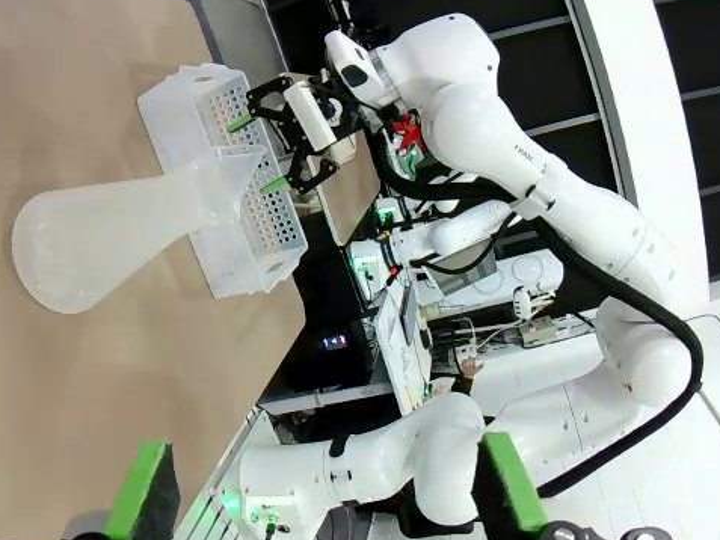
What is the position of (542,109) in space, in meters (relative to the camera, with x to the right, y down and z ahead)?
(1.473, -1.298, 4.116)

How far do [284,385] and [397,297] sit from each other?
3.166 feet

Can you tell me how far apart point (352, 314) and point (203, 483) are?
4.611ft

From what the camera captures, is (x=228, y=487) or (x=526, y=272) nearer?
(x=228, y=487)

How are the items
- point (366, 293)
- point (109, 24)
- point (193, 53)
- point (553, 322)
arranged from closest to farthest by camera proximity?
1. point (109, 24)
2. point (193, 53)
3. point (366, 293)
4. point (553, 322)

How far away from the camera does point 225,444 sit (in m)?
0.584

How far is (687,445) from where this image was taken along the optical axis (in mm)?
2798

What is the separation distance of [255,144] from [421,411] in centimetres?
48.7

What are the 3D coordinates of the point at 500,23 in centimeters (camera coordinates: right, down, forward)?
(113.3, -197.1, 397.5)

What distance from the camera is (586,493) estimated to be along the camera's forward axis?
278.7cm

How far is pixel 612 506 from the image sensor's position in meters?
2.622

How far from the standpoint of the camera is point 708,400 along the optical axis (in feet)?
9.949

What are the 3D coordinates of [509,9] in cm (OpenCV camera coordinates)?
(120.5, -207.7, 392.0)

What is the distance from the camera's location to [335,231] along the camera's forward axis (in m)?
1.758

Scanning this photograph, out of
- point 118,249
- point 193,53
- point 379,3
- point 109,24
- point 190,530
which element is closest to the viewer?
point 118,249

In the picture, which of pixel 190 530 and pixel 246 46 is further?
pixel 246 46

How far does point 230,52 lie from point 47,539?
11.777 feet

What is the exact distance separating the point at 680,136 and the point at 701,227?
30.35 inches

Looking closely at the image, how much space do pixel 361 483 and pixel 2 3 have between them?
767 millimetres

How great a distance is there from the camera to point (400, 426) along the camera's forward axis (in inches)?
32.57

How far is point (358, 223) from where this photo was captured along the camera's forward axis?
82.45 inches

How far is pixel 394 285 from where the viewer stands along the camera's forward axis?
2249 mm

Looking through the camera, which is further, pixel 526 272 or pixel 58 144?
pixel 526 272
